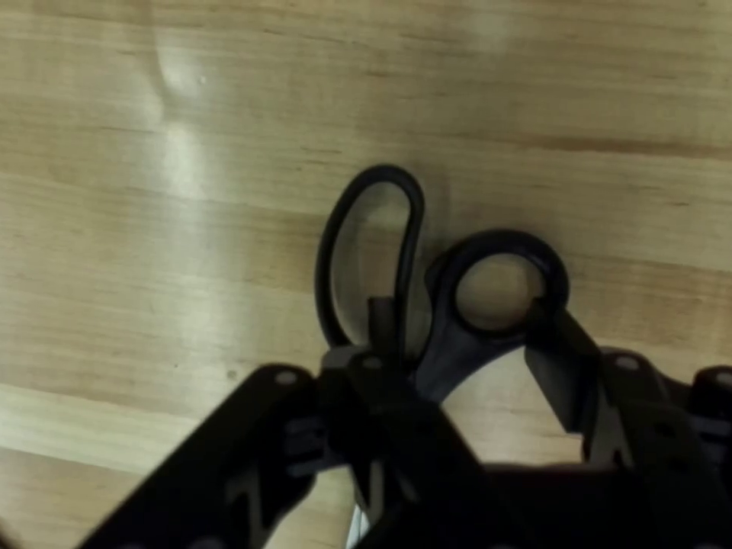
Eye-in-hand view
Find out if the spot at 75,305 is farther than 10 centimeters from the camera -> Yep
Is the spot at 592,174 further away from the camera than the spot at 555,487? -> Yep
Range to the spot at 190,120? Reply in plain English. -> The camera is separated from the spot at 190,120 by 18.1 centimeters.
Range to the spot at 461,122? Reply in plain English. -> From where the picture was taken, the spot at 461,122 is about 17.0 centimeters away.
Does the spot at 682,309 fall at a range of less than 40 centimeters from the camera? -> Yep
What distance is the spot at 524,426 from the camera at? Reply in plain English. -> The depth at the spot at 524,426 is 18.8 centimeters.
